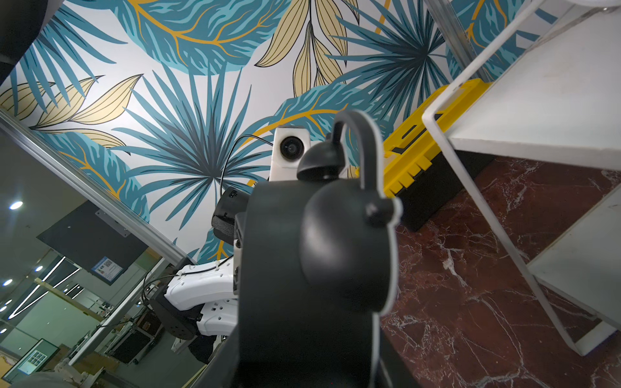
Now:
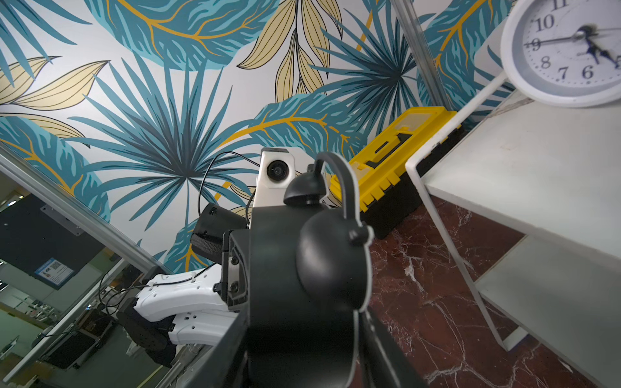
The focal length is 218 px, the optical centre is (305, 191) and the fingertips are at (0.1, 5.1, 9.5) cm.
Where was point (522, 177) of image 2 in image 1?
[574, 99]
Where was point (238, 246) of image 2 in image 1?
[240, 227]
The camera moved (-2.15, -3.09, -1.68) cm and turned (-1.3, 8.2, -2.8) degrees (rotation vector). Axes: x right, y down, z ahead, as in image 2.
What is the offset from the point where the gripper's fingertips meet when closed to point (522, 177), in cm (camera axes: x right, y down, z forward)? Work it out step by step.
Match in image 1: (574, 99)
Lens distortion: small
Without the rotation = (574, 99) rotated by (1.3, -8.2, 2.8) degrees = (512, 118)
Parallax in y = 118 - 177 = -59 px
Pixels from centre = 118 - 191 = -73 px
Depth = (focal length * move down - pixels from centre * move ahead) / parallax = (218 * (-3.09) - (-73) * (-1.68)) / (-59) = (-673.62 - 122.64) / (-59) = -796.26 / (-59) = 13.5 cm
Right of the camera = (x - centre x) * depth / focal length = (522 - 305) * 13.5 / 218 = 13.4 cm
Down from the camera = (y - centre y) * depth / focal length = (177 - 191) * 13.5 / 218 = -0.9 cm
From the fingertips = (right, down, depth) - fingertips = (13.4, -0.9, 13.5) - (0.1, 5.1, 9.5) = (13.3, -6.0, 4.0) cm
Between the fingers? no
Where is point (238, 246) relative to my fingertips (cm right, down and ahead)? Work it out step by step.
Match in image 1: (240, 227)
Lens distortion: small
Without the rotation = (240, 227) rotated by (1.3, -8.2, 2.8) degrees = (203, 220)
Parallax in x = 203 - 238 = -35 px
Pixels from centre = 203 - 305 = -102 px
Depth = (focal length * move right - pixels from centre * move ahead) / parallax = (218 * (-2.15) - (-102) * (-1.68)) / (-35) = (-468.7 - 171.36) / (-35) = -640.06 / (-35) = 18.3 cm
Right of the camera: about -5.6 cm
Down from the camera: about 4.4 cm
From the fingertips = (right, down, depth) - fingertips = (-5.6, 4.4, 18.3) - (0.1, 5.1, 9.5) = (-5.7, -0.7, 8.8) cm
Between the fingers? no
